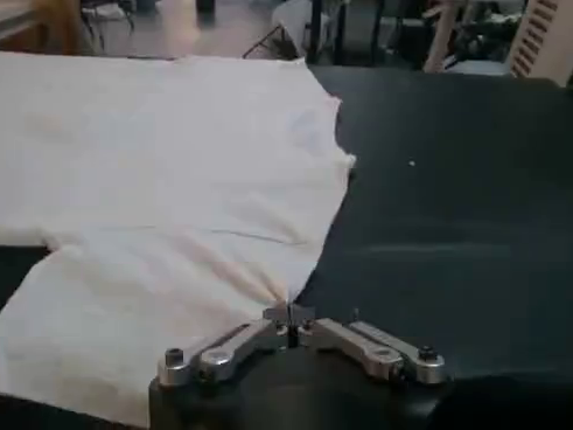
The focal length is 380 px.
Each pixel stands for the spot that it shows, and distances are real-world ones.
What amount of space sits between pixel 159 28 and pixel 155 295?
15.425ft

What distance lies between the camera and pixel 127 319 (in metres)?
0.243

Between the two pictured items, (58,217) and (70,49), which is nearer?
(58,217)

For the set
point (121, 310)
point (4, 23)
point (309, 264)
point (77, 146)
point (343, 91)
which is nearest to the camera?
point (121, 310)

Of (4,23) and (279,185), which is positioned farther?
(4,23)

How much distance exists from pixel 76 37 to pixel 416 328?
1277 millimetres

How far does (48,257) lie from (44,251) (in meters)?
0.018

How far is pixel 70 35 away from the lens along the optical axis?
1135 millimetres

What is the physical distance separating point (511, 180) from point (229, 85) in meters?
0.400

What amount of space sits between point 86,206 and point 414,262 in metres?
0.287

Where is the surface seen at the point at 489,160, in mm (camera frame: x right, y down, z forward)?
(233, -62, 445)

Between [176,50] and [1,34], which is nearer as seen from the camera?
[1,34]

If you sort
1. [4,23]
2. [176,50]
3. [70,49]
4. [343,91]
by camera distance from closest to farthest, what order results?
1. [343,91]
2. [4,23]
3. [70,49]
4. [176,50]

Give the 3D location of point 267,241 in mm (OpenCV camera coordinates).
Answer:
(-16, 22, 312)

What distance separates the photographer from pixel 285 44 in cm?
375.1

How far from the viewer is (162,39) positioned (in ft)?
12.908

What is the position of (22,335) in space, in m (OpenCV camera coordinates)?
(-0.164, 0.075, 0.225)

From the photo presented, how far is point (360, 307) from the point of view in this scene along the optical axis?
268mm

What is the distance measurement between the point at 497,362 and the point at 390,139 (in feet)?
0.971

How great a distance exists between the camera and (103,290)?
25.8 cm

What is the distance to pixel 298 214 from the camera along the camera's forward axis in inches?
13.46

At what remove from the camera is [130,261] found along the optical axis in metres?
0.278

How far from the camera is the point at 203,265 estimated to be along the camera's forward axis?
28.3 centimetres
